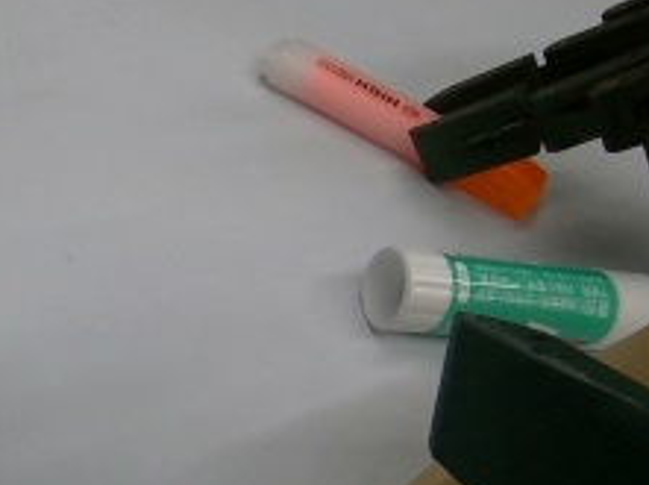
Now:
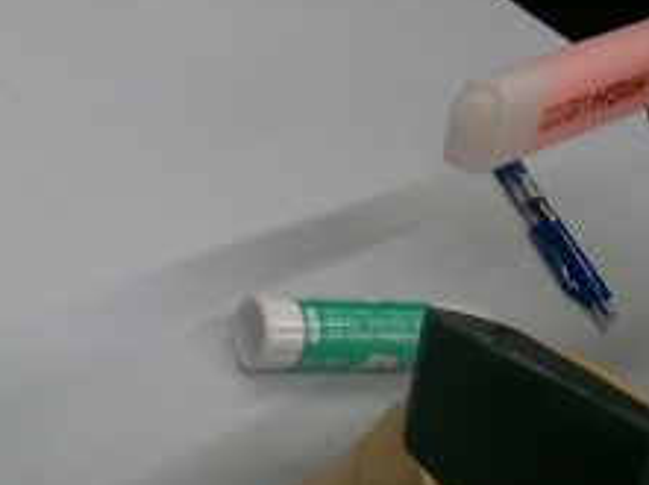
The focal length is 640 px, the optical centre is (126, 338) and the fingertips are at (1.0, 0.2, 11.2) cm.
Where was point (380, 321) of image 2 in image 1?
[542, 284]
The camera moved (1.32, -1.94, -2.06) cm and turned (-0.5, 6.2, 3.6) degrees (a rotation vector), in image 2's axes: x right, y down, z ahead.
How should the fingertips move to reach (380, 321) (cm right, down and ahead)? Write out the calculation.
Same point in image 1: (542, 284)
Lens distortion: small
With the camera's turn undone = (542, 284) rotated by (0.5, -6.2, -3.6) degrees = (446, 259)
Parallax in x = 446 - 380 = 66 px
Pixels from centre = 446 - 126 = 320 px
Depth = (focal length · move right - pixels from centre · move ahead) / parallax = (640 · 1.32 - 320 · (-2.06)) / 66 = (844.8 - (-659.2)) / 66 = 1504 / 66 = 22.8 cm
Right of the camera = (x - centre x) · depth / focal length = (380 - 126) · 22.8 / 640 = 9.0 cm
Down from the camera = (y - centre y) · depth / focal length = (321 - 338) · 22.8 / 640 = -0.6 cm
From the fingertips = (right, down, depth) - fingertips = (9.0, -0.6, 22.8) - (1.0, 0.2, 11.2) = (8.0, -0.8, 11.6) cm
Between the fingers? no
